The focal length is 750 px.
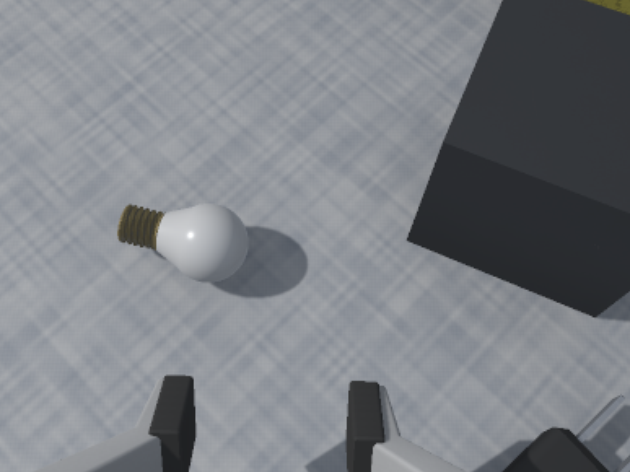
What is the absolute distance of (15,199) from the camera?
0.24 metres

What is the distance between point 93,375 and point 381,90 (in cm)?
13.1

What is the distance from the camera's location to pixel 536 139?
0.590 ft

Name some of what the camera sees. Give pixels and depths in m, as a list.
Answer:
- bulb (189,238): 0.211 m
- block (577,150): 0.179 m

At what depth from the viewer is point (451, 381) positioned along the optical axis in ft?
0.72

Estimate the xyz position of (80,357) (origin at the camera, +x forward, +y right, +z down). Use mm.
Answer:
(219, -68, 35)

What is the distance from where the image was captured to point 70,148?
24.5 centimetres

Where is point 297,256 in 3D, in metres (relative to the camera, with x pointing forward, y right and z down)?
(0.233, -0.006, 0.006)

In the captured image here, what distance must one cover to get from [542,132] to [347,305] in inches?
3.12

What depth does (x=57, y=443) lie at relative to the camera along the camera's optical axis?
210 mm

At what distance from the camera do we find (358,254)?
234mm

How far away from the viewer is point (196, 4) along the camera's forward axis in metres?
0.27

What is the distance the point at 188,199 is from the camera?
239 mm
